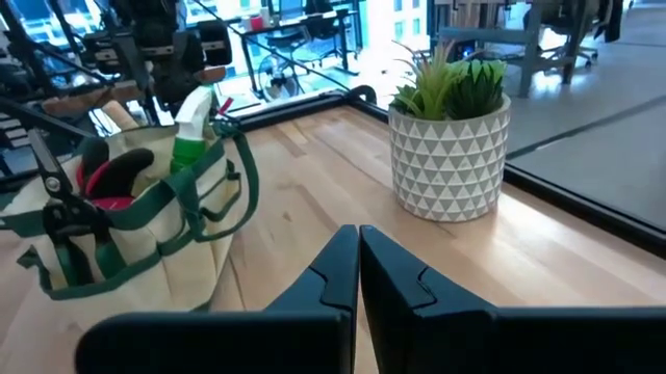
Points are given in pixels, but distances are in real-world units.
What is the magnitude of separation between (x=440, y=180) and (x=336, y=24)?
15.812ft

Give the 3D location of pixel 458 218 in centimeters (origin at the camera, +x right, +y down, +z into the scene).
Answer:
(14.5, 3.9, 38.7)

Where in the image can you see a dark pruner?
(54,212)

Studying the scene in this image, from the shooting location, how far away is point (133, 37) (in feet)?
1.422

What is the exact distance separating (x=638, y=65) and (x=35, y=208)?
4673 millimetres

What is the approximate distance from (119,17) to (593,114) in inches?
123.76

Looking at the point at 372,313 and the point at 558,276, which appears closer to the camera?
the point at 372,313

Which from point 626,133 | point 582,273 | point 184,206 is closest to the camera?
point 184,206

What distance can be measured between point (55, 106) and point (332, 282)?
1796 millimetres

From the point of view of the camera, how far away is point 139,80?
42.9cm

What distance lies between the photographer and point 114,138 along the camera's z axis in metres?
0.353

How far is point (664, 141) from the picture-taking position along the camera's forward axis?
211.0 centimetres

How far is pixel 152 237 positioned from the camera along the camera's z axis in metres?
0.248

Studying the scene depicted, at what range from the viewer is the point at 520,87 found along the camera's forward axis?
327.1 centimetres

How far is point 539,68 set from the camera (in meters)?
3.100

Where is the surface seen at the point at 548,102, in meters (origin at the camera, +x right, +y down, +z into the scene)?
(1.875, -0.710, 2.895)

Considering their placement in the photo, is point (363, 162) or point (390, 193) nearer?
point (390, 193)

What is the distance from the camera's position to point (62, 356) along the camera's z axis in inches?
11.85
